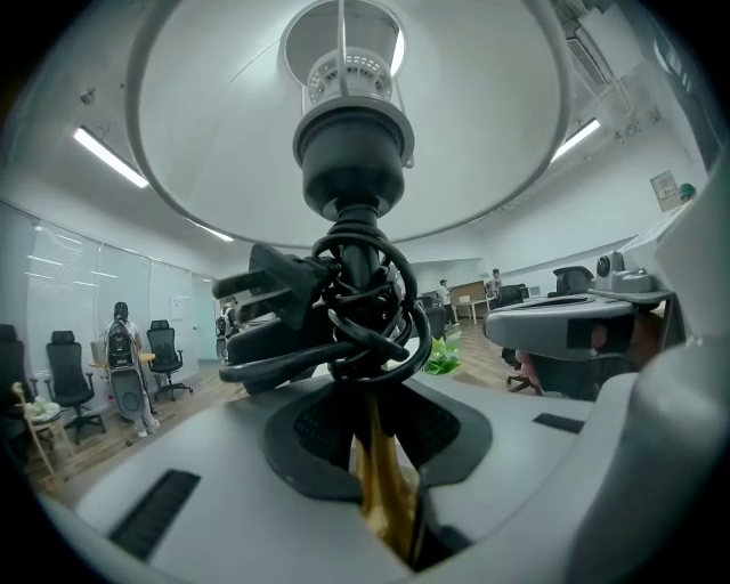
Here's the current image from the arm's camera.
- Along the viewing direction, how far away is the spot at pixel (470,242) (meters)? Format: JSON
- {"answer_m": 5.251}
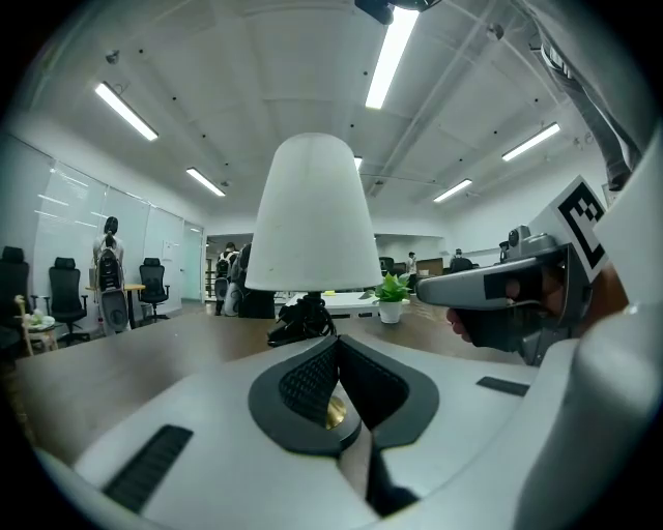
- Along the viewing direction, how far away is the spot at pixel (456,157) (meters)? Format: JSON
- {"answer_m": 2.641}
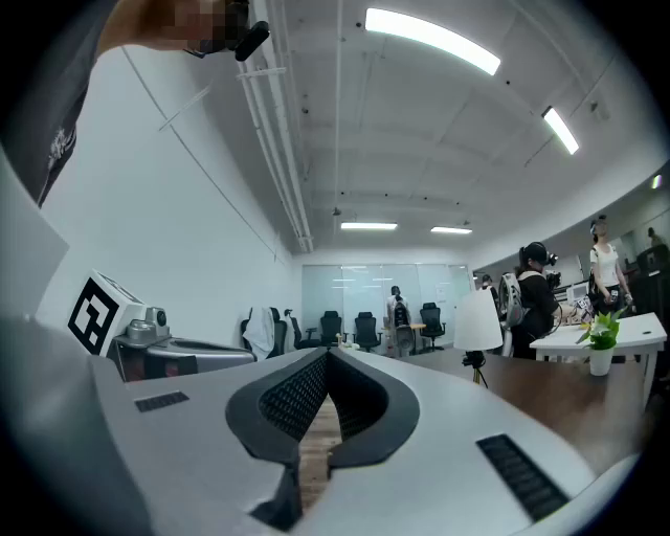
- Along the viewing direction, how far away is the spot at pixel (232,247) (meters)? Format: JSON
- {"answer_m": 1.474}
